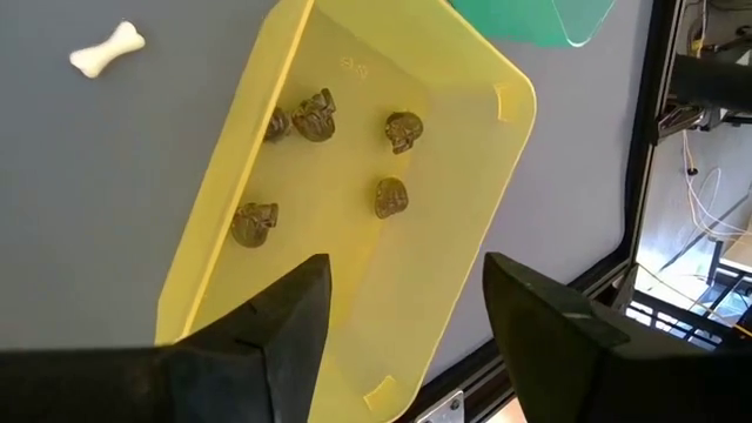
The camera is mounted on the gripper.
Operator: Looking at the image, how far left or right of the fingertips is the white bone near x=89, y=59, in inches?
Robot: left 4
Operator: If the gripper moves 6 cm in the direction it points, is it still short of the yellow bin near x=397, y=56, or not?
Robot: Yes
